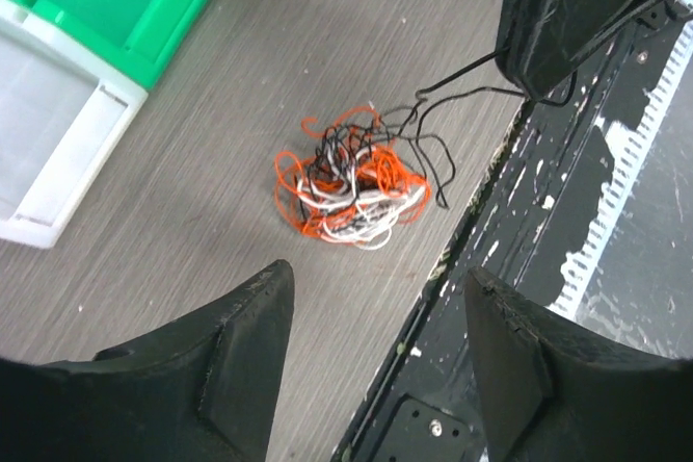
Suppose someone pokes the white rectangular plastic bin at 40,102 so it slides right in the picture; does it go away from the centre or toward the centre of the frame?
toward the centre
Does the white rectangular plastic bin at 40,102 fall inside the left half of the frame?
yes
